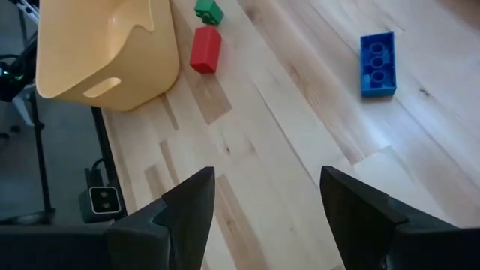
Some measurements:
Question: Need to know how long the blue block located at (377, 53) is before moving on.
Answer: About 0.068 meters.

Question: How far away from the viewer does the blue block located at (377, 53) sit?
Answer: About 0.257 meters.

Question: Estimate the distance that separates the blue block located at (377, 53) and the green block located at (208, 12).
Answer: Estimated: 0.244 meters.

